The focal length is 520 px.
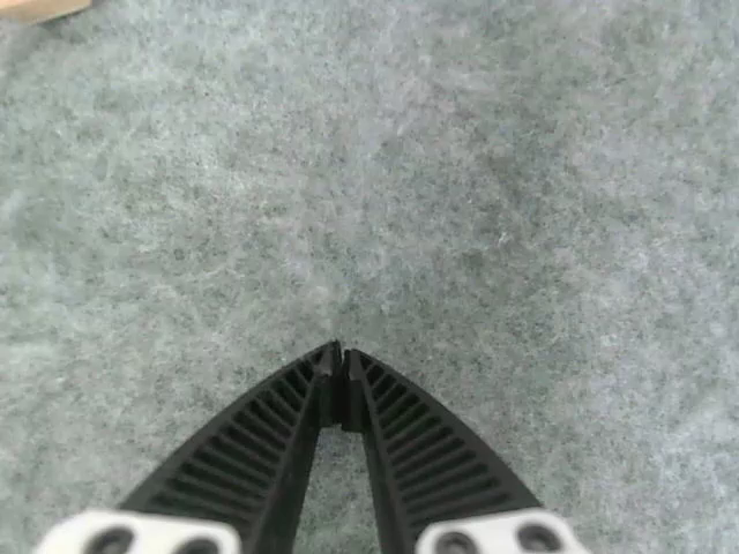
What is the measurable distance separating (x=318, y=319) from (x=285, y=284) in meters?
0.012

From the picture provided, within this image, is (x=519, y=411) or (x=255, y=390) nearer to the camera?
(x=255, y=390)

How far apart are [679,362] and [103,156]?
0.157 meters

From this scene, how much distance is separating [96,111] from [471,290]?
10.7cm

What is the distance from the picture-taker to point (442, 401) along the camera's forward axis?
132mm

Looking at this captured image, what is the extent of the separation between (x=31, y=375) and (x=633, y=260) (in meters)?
0.154

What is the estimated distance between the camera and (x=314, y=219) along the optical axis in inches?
5.34

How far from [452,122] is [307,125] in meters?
0.039

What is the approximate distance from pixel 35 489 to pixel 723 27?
0.218 m

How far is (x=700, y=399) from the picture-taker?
13.5 centimetres

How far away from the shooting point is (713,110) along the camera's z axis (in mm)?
145

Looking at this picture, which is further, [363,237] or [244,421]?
[363,237]

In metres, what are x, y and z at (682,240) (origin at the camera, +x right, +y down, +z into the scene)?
(0.085, -0.008, 0.140)

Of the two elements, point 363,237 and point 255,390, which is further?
point 363,237

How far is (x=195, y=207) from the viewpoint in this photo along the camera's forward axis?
13.4cm

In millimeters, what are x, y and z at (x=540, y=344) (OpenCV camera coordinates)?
(46, 19, 136)

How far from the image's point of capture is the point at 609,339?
0.447 feet

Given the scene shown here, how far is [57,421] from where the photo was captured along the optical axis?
127 mm

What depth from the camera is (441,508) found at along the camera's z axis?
7.9cm

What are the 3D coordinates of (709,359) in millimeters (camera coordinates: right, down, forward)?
(90, 23, 137)

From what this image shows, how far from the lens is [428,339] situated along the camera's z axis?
0.440 feet
